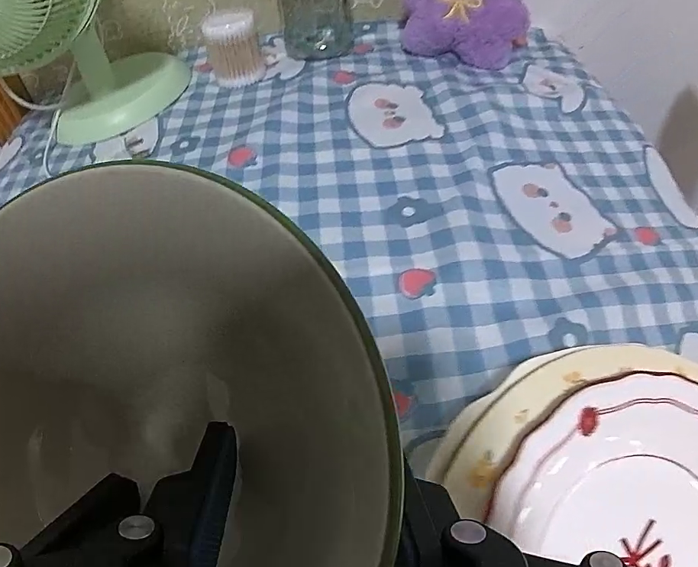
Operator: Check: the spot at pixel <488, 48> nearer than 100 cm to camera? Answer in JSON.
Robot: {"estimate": true}
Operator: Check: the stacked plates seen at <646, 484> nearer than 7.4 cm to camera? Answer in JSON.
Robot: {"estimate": false}
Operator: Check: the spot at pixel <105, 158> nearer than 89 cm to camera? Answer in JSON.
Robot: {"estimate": true}
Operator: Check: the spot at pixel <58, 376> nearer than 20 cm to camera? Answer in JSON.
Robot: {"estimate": true}
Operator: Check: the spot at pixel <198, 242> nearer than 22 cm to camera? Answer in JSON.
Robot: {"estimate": true}
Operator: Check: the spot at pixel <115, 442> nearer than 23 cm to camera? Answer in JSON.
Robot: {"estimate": true}
